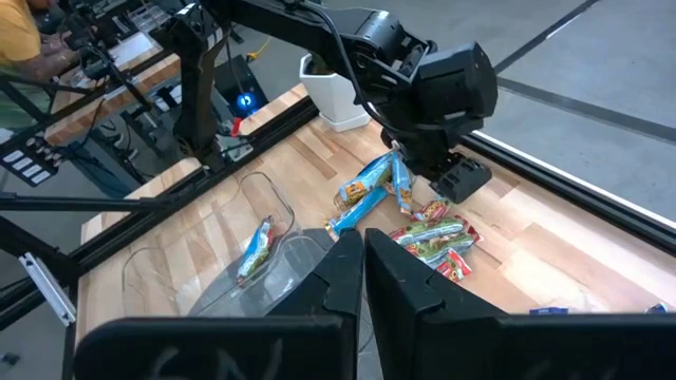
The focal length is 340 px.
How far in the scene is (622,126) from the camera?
1.505 meters

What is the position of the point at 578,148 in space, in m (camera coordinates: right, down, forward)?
(1.068, -0.171, 1.505)

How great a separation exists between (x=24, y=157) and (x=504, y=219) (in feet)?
6.114

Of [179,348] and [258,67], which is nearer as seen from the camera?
[179,348]

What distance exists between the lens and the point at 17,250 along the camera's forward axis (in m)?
0.613

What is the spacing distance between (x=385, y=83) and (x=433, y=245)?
0.731 ft

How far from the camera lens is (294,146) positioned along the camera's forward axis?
0.751m

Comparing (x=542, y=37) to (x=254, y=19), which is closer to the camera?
(x=254, y=19)

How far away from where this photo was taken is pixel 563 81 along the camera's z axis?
181.1 centimetres

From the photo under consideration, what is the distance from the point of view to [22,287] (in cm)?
71.1

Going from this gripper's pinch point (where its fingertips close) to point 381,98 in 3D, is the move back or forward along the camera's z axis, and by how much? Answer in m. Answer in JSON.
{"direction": "forward", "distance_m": 0.264}

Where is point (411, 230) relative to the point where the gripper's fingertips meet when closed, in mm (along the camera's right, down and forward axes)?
(93, 41, 364)

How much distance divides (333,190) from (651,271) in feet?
1.423

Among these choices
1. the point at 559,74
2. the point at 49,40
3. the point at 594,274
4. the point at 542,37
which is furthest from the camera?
the point at 542,37

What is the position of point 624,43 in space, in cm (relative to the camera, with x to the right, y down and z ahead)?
(156.8, -77.8, 185.1)

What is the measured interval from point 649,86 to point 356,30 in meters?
1.951

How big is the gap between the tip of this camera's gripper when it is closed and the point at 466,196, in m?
0.315

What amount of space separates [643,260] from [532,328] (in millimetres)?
468

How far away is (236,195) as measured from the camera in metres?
0.705

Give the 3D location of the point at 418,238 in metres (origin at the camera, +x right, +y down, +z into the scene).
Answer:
(0.112, 0.069, 0.466)

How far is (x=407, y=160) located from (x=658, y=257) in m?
0.296

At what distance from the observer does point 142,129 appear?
8.600 ft

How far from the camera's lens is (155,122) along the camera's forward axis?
2.703 meters

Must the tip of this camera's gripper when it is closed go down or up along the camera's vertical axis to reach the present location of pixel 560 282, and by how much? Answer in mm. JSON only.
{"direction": "down", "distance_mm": 90}

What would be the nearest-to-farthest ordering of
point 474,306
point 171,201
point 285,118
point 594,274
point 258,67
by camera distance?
point 474,306 < point 594,274 < point 171,201 < point 285,118 < point 258,67

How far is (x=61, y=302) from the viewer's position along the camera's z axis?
623 millimetres

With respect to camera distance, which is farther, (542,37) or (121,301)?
(542,37)
